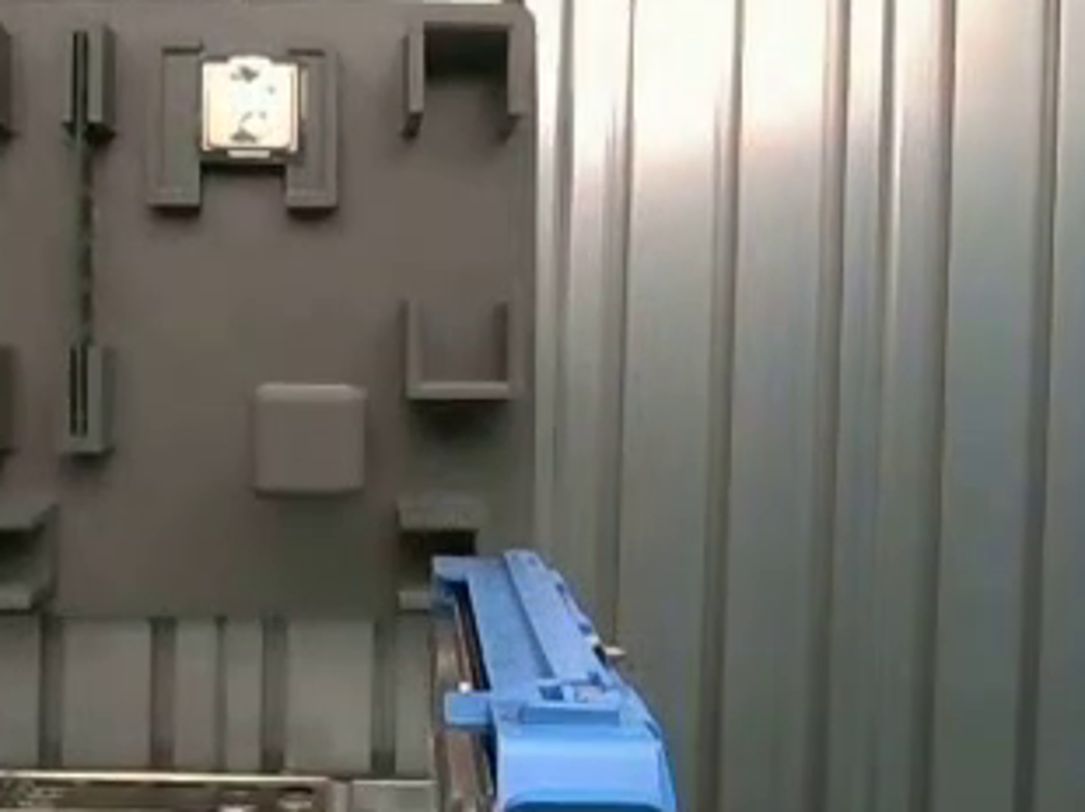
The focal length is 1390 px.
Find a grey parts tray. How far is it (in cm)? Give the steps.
Position in the image: (236, 225)
Edges: (232, 615), (239, 3)
Size in pixels = sqrt((239 - 232)^2 + (615 - 3)^2) = 612 px
Actual size: about 21.6 cm
Depth = focal length * actual size / size in pixels = 1390 * 21.6 / 612 = 49.1 cm
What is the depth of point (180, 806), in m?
0.456
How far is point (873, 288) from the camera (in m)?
0.510
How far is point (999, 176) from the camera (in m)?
0.511
